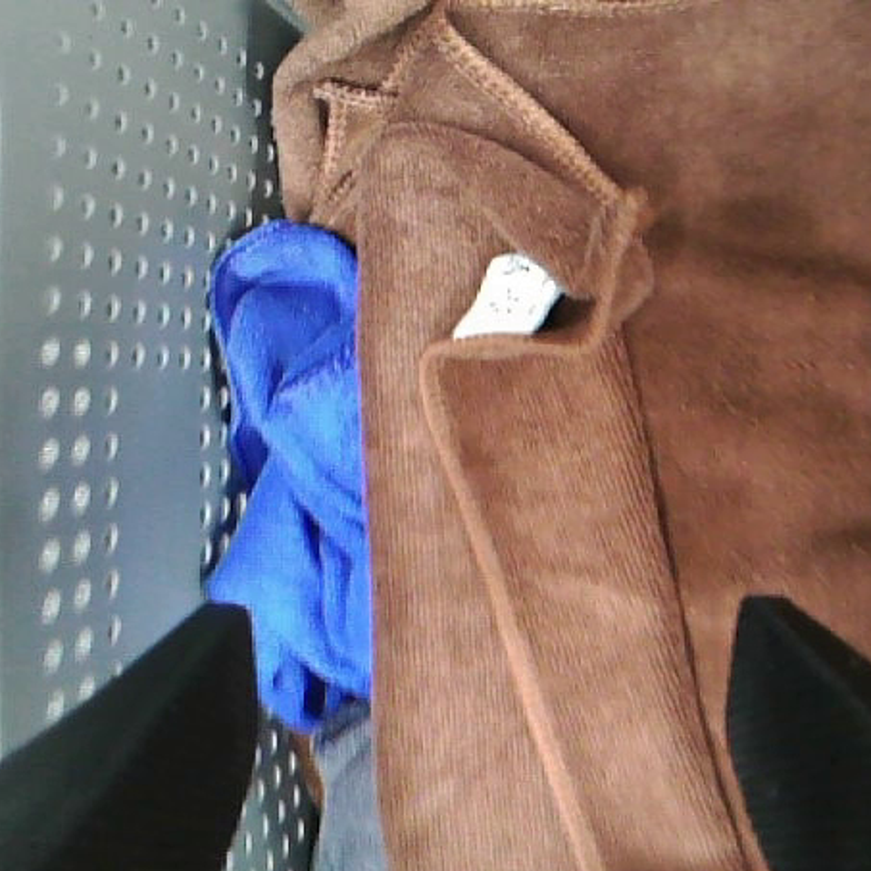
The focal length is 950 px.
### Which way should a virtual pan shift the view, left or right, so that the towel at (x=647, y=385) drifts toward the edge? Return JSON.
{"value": "left"}

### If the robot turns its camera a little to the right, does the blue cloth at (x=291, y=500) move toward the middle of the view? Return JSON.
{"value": "no"}

